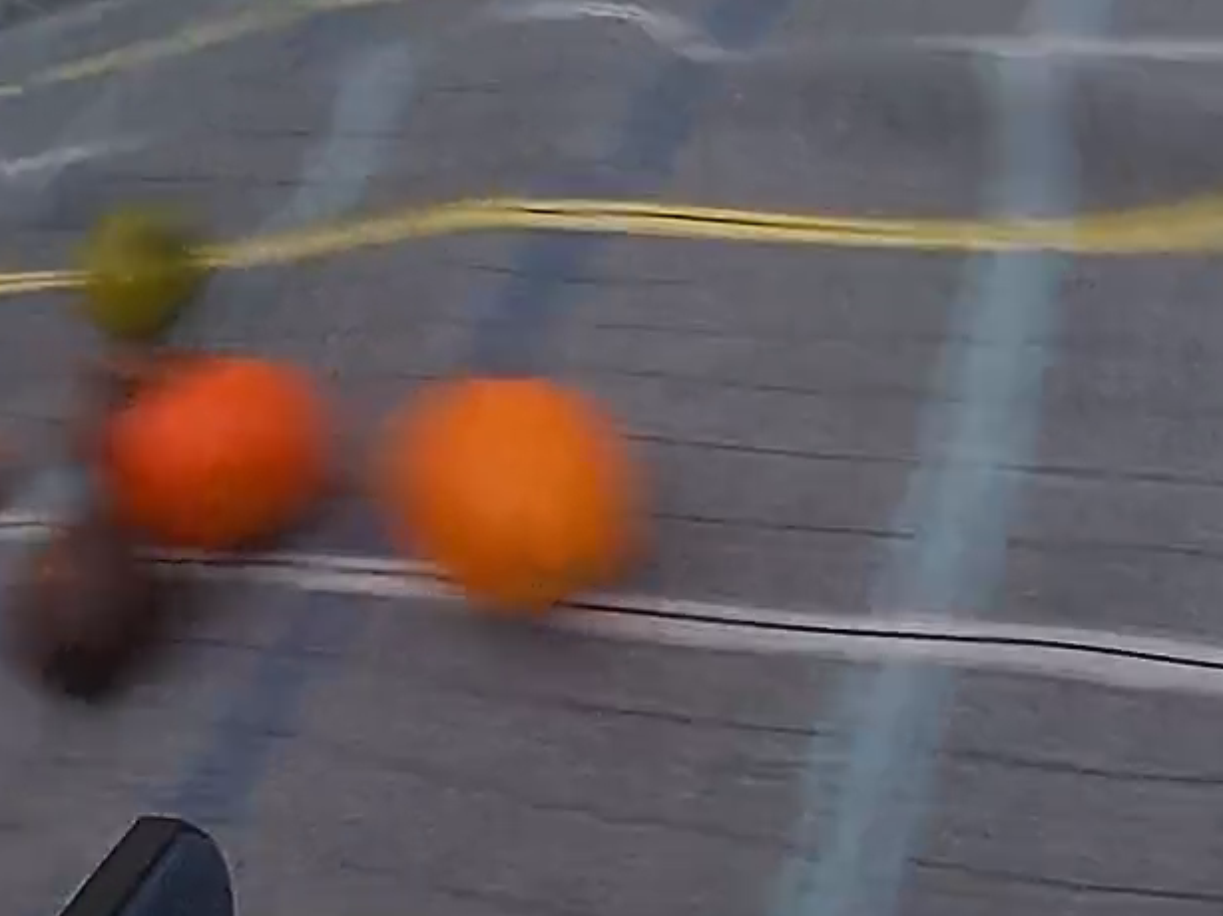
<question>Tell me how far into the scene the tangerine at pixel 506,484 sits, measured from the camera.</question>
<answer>About 18.8cm.</answer>
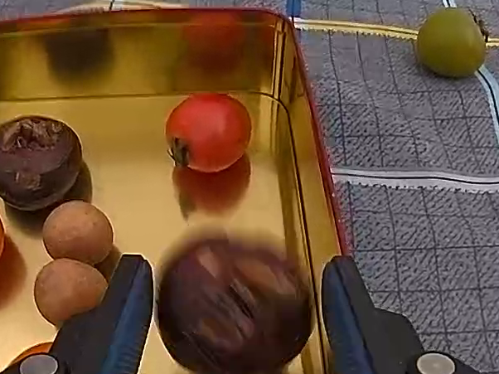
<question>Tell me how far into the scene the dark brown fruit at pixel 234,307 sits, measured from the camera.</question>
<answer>About 9.8cm.</answer>
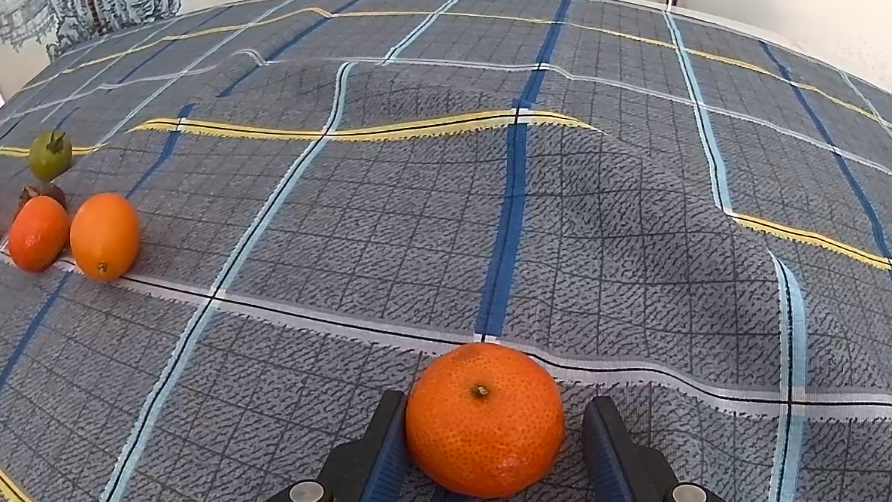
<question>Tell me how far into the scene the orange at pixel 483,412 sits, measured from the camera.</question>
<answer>About 10.0cm.</answer>
